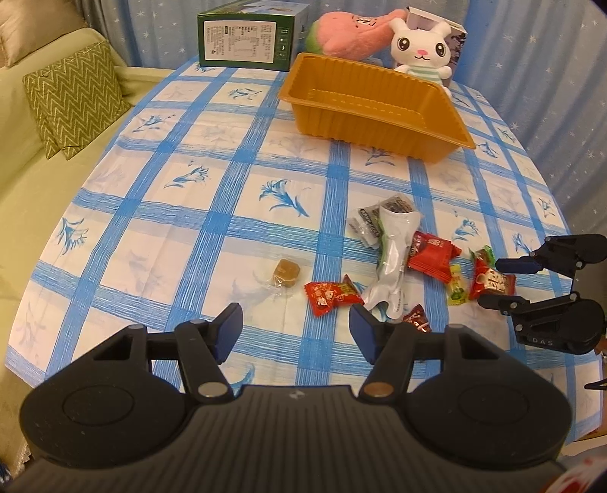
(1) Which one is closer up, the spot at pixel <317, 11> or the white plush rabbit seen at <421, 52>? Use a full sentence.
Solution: The nearer to the camera, of the spot at pixel <317, 11> and the white plush rabbit seen at <421, 52>, is the white plush rabbit seen at <421, 52>.
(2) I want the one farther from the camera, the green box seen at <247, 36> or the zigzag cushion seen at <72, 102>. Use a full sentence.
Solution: Given the green box seen at <247, 36> and the zigzag cushion seen at <72, 102>, the farther one from the lens is the zigzag cushion.
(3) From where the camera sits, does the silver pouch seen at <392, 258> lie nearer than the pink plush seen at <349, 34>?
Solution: Yep.
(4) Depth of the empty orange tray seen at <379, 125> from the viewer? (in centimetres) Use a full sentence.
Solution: The z-distance from the camera to the empty orange tray seen at <379, 125> is 33.2 centimetres.
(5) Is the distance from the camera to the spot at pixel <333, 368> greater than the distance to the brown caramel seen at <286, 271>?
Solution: Nope.
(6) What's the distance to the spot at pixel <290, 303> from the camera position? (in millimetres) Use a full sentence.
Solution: The z-distance from the camera to the spot at pixel <290, 303> is 249 millimetres.
